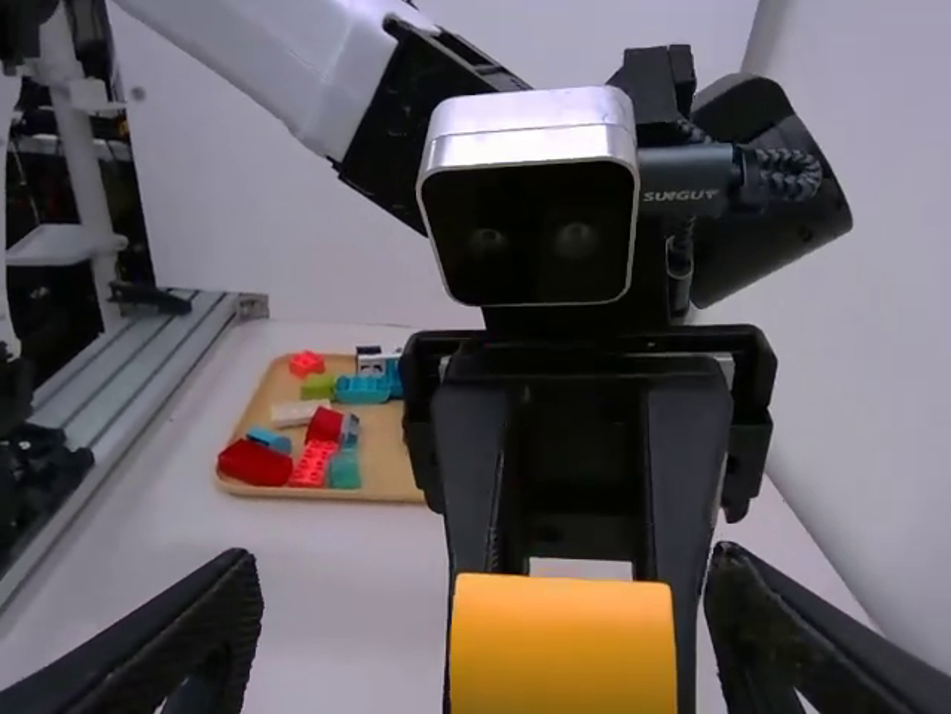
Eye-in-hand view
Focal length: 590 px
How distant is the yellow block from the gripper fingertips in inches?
0.7 inches
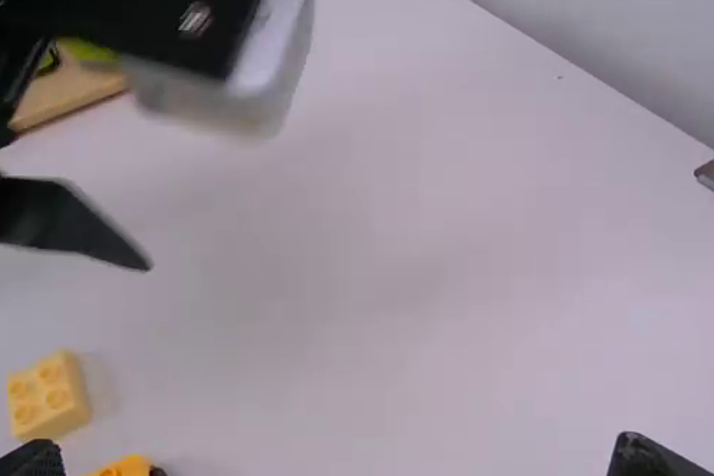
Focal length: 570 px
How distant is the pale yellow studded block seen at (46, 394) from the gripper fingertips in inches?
9.4 inches
